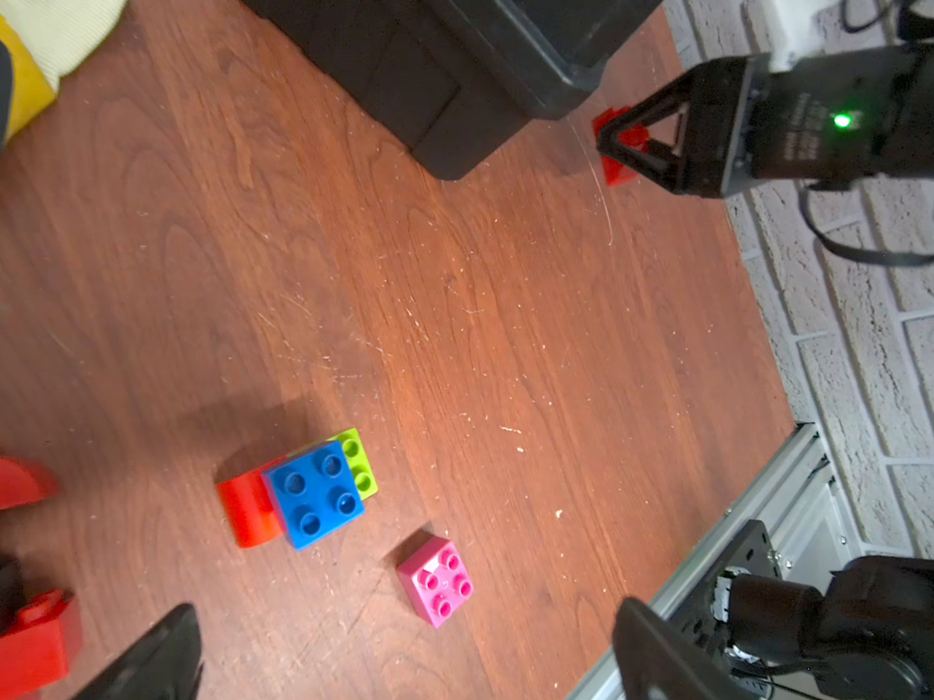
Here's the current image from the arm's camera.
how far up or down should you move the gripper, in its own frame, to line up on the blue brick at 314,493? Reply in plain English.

For the arm to point straight at the blue brick at 314,493, its up/down shift in the gripper's own frame is 29 millimeters down.

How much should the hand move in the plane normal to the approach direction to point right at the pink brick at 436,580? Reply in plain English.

The in-plane displacement from the gripper axis to the pink brick at 436,580 amounts to 14 millimeters right and 113 millimeters down.

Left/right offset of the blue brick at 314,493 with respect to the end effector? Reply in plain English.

The side offset from the fingertips to the blue brick at 314,493 works out to 39 millimeters left.

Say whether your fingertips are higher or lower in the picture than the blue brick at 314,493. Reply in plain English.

In the picture, the fingertips appear lower than the blue brick at 314,493.

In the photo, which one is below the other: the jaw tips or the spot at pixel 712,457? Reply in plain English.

In the photo, the jaw tips are below the spot at pixel 712,457.

